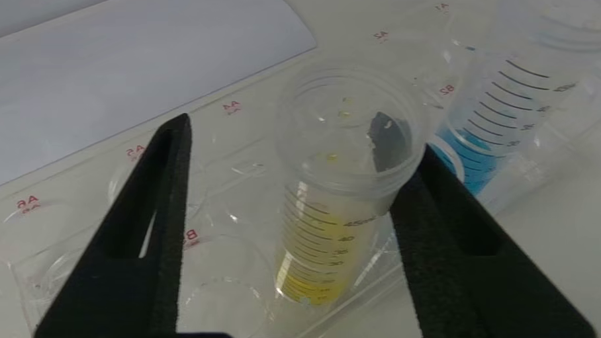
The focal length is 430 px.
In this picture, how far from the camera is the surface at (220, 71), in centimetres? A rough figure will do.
26 centimetres.
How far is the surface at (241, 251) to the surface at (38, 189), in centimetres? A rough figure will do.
11 centimetres.
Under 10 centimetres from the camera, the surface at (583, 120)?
No.
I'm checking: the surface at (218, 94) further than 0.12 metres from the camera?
Yes.
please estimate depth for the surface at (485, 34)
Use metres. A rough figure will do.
0.30 metres.
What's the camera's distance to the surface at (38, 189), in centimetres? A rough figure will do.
20 centimetres.
